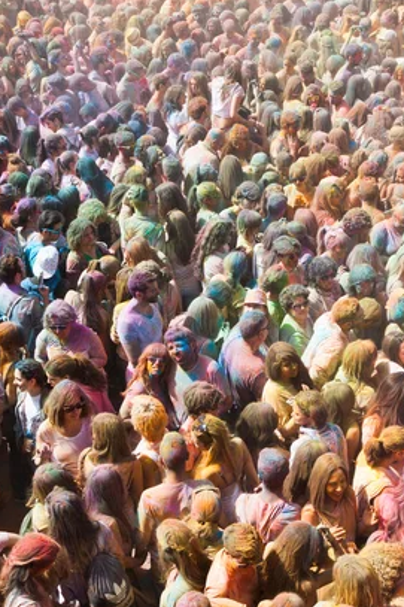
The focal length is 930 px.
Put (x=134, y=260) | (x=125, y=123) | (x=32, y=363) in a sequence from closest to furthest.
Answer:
1. (x=32, y=363)
2. (x=134, y=260)
3. (x=125, y=123)

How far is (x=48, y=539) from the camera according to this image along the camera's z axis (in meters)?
4.73

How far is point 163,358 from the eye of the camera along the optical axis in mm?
6509

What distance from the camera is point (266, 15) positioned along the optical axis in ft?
49.8

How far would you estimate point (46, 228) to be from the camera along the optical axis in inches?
317

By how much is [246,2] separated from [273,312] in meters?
9.74

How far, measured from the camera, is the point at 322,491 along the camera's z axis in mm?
5278

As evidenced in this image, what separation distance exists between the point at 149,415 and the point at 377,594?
1.91 m

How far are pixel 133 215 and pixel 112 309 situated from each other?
47.4 inches

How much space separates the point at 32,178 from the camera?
9.09 meters

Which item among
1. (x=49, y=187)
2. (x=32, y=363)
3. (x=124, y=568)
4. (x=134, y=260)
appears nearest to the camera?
(x=124, y=568)

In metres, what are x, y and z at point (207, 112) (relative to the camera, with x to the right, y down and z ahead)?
(0.07, -2.31, 11.18)

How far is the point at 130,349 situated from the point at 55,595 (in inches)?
100.0

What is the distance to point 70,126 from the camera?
11584mm

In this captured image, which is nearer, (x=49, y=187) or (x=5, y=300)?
(x=5, y=300)

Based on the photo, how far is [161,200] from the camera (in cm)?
877

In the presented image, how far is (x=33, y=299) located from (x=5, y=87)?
18.5 ft

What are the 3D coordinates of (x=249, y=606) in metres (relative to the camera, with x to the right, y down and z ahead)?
(0.25, 1.57, 4.87)

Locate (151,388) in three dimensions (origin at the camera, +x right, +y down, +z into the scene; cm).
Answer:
(-36, 60, 662)

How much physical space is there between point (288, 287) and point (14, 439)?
2366 mm

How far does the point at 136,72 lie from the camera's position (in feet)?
41.6

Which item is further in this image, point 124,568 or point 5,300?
point 5,300

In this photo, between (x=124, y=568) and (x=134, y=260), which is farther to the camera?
(x=134, y=260)
